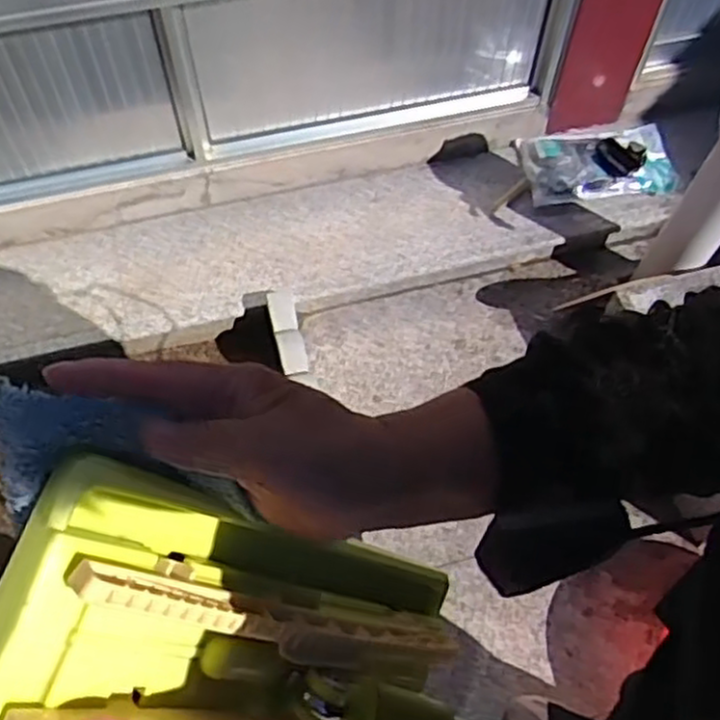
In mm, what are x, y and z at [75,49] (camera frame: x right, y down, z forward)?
(-503, -550, 1289)

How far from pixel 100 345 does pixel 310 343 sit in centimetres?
41.6

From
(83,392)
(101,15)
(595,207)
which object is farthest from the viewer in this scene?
(595,207)

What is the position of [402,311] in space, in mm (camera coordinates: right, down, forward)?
(90, -102, 1559)

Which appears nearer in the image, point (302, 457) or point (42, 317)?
point (302, 457)

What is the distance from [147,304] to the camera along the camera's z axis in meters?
1.462

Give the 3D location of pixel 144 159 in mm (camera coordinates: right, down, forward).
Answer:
(-442, -411, 1494)

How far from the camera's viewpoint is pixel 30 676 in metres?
0.293

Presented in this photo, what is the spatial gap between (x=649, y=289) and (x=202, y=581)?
1217 mm

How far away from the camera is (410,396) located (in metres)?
1.447

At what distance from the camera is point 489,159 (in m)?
1.682

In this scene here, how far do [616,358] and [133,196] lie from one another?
135.3cm

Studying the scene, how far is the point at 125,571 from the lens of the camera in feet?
1.015

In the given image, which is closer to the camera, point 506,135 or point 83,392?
point 83,392

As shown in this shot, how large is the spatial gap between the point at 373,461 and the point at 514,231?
1.332m

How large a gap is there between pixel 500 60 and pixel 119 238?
99.0 cm

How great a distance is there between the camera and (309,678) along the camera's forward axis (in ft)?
1.255

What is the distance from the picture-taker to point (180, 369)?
312 mm

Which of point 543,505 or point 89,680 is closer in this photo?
point 89,680

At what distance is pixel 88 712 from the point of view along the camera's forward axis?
1.007 ft

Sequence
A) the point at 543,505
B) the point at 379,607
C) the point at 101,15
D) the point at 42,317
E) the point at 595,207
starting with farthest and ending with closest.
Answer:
the point at 595,207
the point at 42,317
the point at 101,15
the point at 379,607
the point at 543,505

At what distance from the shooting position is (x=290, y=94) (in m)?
1.715

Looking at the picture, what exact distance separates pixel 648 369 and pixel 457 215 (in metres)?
1.296
